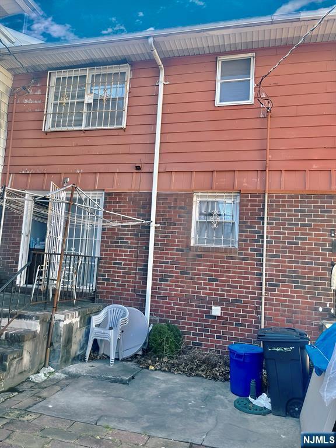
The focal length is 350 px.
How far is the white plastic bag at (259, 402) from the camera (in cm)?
424.2
